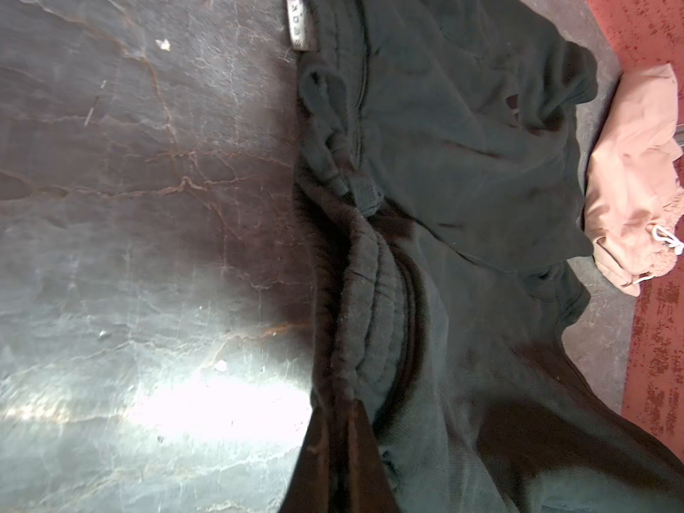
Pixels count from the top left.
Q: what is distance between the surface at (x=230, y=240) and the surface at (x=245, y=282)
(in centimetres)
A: 2.8 centimeters.
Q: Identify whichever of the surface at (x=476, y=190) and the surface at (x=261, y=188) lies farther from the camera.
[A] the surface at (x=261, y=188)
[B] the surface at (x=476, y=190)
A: [B] the surface at (x=476, y=190)
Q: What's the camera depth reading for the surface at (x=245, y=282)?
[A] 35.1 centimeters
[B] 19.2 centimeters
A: [B] 19.2 centimeters
